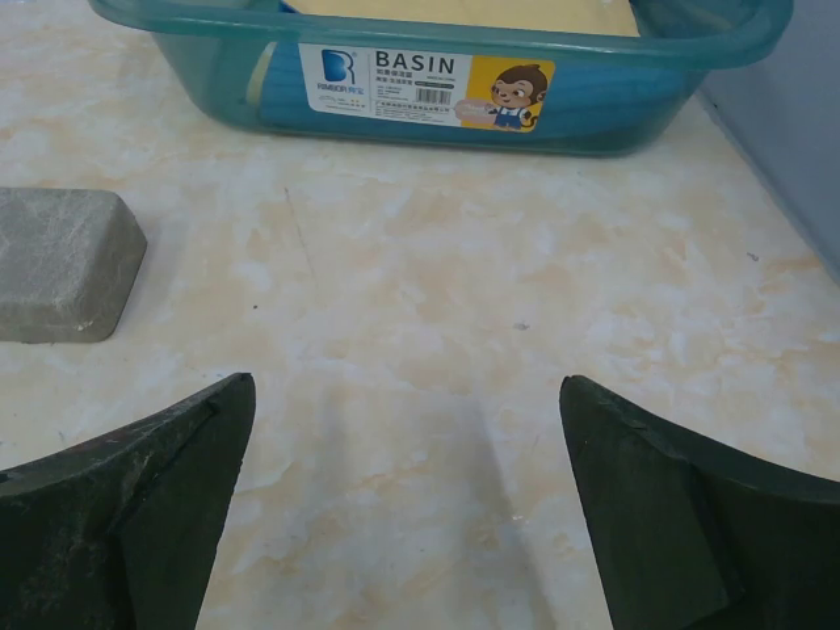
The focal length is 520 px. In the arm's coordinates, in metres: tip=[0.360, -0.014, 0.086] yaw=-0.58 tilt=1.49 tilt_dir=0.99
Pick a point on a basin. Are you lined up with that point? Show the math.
Basin: at (433, 79)
Spot straight below the gripper: (407, 471)
Error right in the picture ≈ 0.012 m
Error up in the picture ≈ 0.175 m
Picture right, in the arm's axes = (cos(yaw), sin(yaw)) = (cos(-0.58), sin(-0.58)) = (0.836, -0.548)
Picture up, in the arm's axes = (-sin(yaw), cos(yaw)) = (0.548, 0.836)
Move = error right · picture right + error up · picture up = 0.012 · (0.836, -0.548) + 0.175 · (0.548, 0.836) = (0.106, 0.140) m
Goal = tip + move = (0.360, -0.014) + (0.106, 0.140) = (0.466, 0.126) m
Distance to move = √(0.106² + 0.140²) = 0.176 m
Lined up (within 0.02 m)? 0.176 ≥ 0.02, so no
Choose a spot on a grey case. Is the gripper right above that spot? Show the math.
Grey case: at (59, 263)
Spot straight below the gripper: (407, 471)
Error right in the picture ≈ -0.148 m
Error up in the picture ≈ 0.074 m
Picture right, in the arm's axes = (cos(yaw), sin(yaw)) = (cos(-0.58), sin(-0.58)) = (0.836, -0.548)
Picture up, in the arm's axes = (-sin(yaw), cos(yaw)) = (0.548, 0.836)
Move = error right · picture right + error up · picture up = -0.148 · (0.836, -0.548) + 0.074 · (0.548, 0.836) = (-0.083, 0.143) m
Goal = tip + move = (0.360, -0.014) + (-0.083, 0.143) = (0.277, 0.129) m
Distance to move = √((-0.083)² + 0.143²) = 0.165 m
Lined up (within 0.02 m)? 0.165 ≥ 0.02, so no
